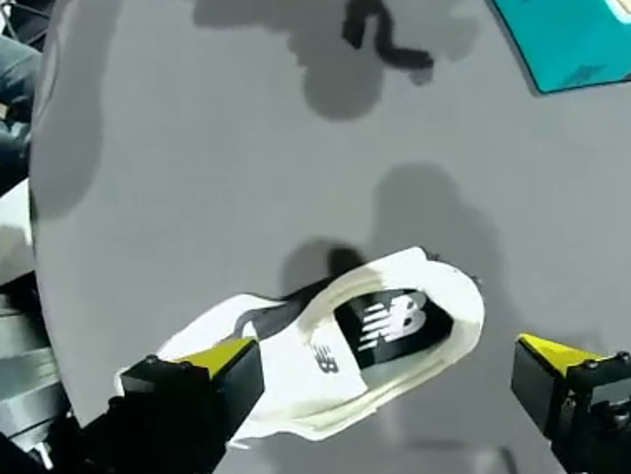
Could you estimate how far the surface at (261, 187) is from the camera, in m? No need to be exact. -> Approximately 0.31 m.
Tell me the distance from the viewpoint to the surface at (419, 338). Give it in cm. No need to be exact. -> Its depth is about 24 cm.
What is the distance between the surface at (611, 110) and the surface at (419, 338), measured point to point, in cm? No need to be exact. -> I'd say 32 cm.
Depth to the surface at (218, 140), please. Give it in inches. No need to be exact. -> Its depth is about 13 in.
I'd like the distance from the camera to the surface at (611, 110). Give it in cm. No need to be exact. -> The depth is 27 cm.
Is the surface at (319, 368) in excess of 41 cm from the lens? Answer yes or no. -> no
